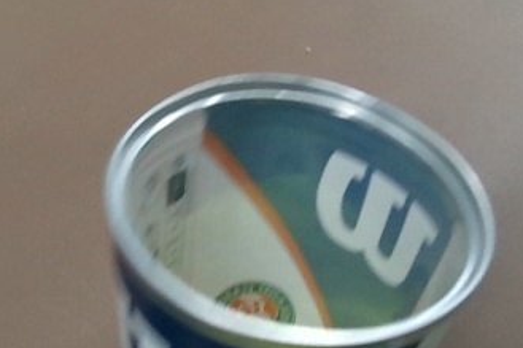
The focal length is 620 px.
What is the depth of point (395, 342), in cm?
11.1
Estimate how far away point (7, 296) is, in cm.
33.8
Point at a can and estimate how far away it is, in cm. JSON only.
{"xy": [304, 231], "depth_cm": 17.2}
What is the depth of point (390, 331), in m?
0.11
